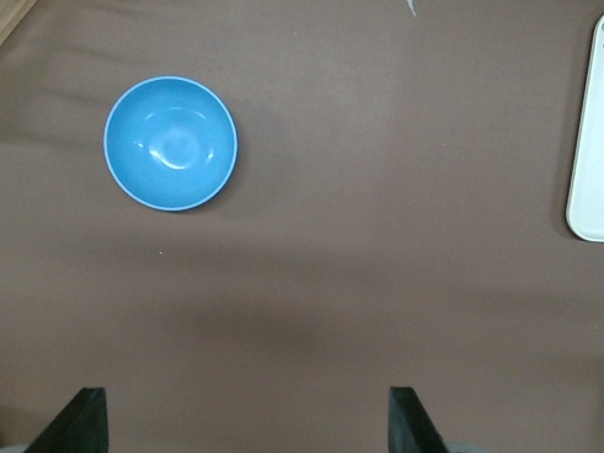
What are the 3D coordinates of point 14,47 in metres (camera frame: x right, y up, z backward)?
(-0.312, 0.194, -0.494)

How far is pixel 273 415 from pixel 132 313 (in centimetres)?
20.8

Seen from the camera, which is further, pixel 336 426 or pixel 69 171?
pixel 336 426

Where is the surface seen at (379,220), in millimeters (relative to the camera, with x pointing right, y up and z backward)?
(88, 6, -549)

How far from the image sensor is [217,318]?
1.815ft

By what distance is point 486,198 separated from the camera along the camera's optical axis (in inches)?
21.82

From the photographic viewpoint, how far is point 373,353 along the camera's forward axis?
0.572 metres

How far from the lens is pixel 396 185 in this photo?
21.45 inches

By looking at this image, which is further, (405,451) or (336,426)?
(336,426)

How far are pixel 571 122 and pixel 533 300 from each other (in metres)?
0.210

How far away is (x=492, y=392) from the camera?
1.934 feet

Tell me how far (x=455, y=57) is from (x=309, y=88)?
16.5 centimetres

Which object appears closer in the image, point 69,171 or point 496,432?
point 69,171

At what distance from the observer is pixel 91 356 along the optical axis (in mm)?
550

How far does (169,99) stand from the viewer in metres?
0.490

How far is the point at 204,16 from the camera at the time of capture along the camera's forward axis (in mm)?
504

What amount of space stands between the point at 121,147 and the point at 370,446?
1.495ft

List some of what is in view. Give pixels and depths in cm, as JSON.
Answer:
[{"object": "blue bowl", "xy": [172, 144], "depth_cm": 51.2}]
